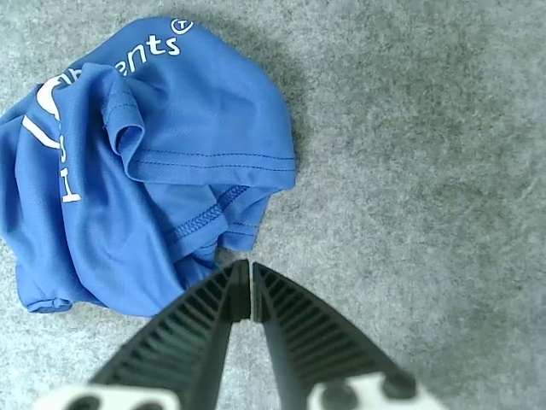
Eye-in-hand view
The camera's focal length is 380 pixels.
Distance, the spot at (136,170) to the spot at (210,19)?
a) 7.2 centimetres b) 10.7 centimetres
b
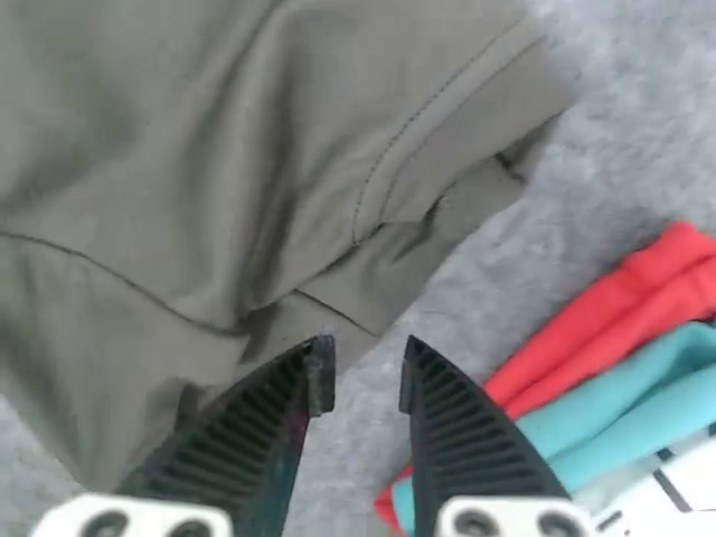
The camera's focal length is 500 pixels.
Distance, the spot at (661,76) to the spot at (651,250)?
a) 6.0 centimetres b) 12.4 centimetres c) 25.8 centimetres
a
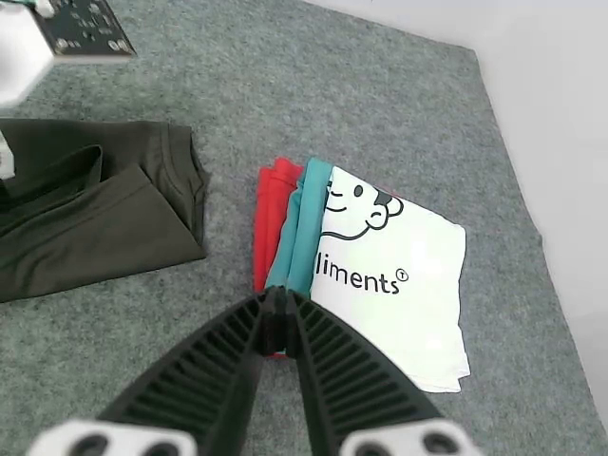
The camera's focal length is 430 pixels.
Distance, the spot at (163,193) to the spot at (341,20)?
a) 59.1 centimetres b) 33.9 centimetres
b
